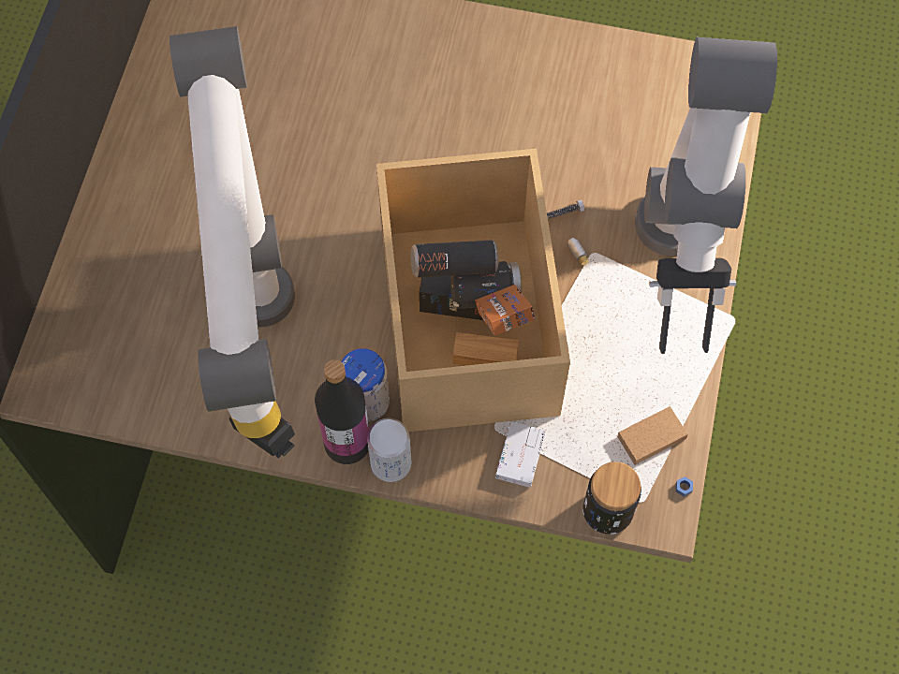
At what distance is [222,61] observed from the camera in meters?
2.02

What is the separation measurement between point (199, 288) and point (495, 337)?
51.8 centimetres

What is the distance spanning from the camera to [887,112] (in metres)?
3.80

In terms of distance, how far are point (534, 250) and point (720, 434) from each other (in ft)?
3.75

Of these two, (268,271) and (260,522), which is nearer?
(268,271)

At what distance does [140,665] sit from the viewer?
3.21m

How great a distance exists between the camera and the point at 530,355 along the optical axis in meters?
2.47

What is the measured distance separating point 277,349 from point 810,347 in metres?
1.55

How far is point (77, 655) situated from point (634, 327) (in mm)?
1509

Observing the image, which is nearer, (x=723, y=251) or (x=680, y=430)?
(x=680, y=430)

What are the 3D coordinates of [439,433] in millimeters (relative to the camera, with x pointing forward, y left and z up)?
(2420, 16, -159)

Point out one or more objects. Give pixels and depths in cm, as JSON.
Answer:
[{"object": "can", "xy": [390, 449], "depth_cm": 227.9}, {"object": "block", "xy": [483, 349], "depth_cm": 243.9}]

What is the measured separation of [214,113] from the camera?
2.03 m

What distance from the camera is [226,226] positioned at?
79.37 inches

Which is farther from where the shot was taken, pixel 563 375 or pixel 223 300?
pixel 563 375

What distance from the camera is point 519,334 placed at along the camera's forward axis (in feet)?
8.17

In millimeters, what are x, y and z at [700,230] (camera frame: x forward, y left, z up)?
(2110, -358, 152)

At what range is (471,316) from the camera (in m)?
2.49
